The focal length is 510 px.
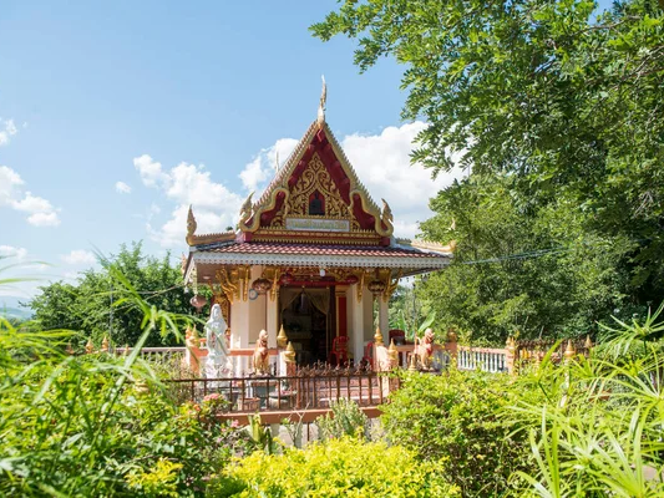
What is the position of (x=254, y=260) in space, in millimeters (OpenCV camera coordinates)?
(-1622, 249, 10729)

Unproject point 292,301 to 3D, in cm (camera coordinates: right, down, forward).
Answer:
(-116, 154, 1492)

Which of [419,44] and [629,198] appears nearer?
[419,44]

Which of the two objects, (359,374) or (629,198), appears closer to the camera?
(629,198)

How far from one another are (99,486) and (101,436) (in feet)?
0.80

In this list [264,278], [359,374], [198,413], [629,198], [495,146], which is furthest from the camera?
[264,278]

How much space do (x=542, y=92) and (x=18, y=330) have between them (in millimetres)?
4877

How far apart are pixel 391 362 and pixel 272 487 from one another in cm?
626

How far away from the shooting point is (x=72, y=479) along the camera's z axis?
184 cm

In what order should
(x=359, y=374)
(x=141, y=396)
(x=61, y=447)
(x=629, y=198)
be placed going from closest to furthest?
(x=61, y=447) → (x=141, y=396) → (x=629, y=198) → (x=359, y=374)

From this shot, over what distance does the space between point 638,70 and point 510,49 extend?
132 cm

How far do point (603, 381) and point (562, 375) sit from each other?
1.62 metres

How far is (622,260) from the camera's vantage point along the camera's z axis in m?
17.9

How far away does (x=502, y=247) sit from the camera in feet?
61.6

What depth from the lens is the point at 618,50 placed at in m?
4.70

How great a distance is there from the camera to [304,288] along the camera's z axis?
14171 millimetres

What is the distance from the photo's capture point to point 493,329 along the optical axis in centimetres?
1941

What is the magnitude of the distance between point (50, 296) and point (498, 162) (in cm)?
2461

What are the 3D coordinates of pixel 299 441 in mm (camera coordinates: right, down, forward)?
(-433, 2567, 6827)

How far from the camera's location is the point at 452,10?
4.79 meters

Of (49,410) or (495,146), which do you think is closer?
(49,410)

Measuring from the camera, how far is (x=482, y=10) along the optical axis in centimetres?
495

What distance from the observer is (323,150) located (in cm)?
1308
